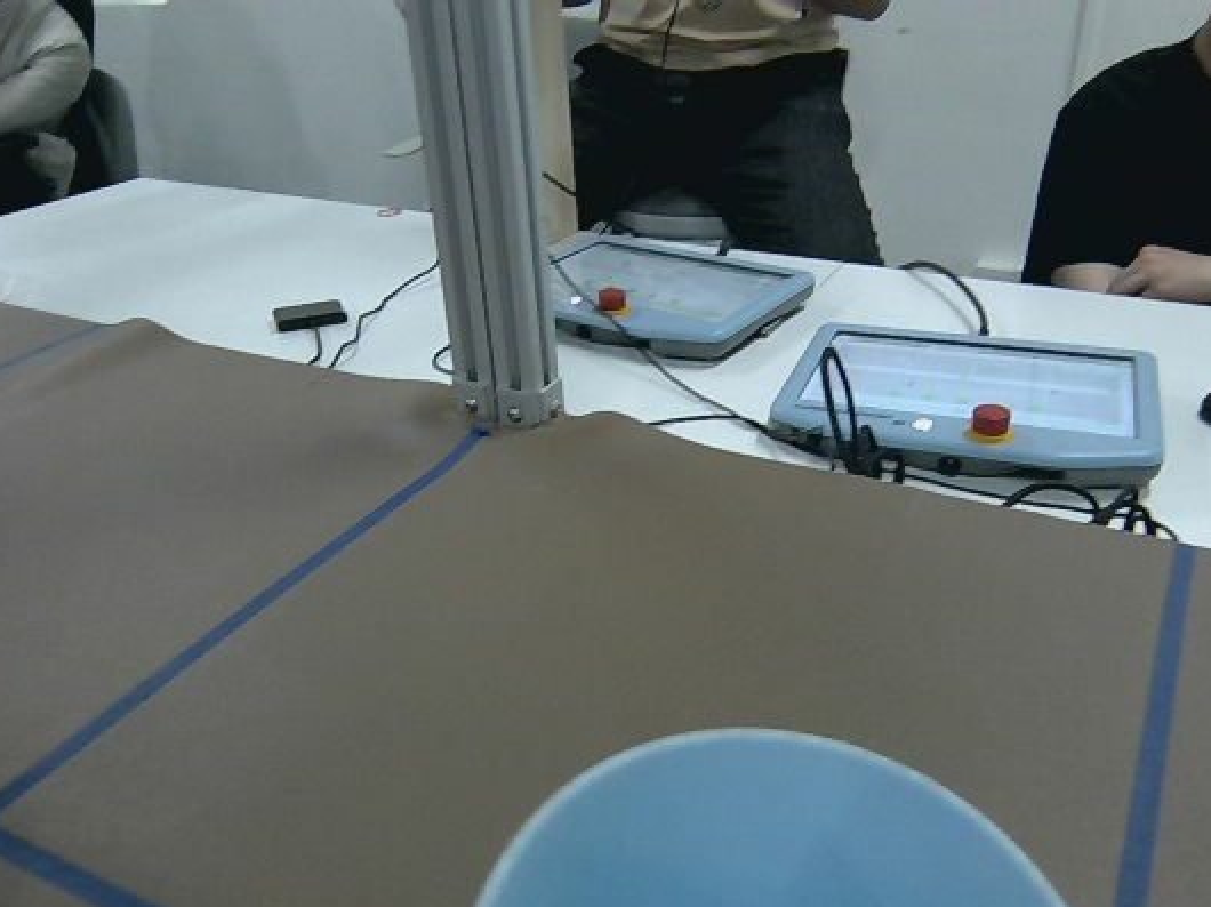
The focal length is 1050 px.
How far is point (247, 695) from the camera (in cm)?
45.7
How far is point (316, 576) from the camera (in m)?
0.534
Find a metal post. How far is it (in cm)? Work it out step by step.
Pixel: (490, 209)
Opposite edges: (436, 217), (543, 207)
Apparent size = √((543 - 436)² + (217 - 207)²) = 107 px
Real size ≈ 6.4 cm
Depth = focal length · real size / apparent size = 1050 · 6.4 / 107 = 62.8 cm
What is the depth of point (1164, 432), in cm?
79.2
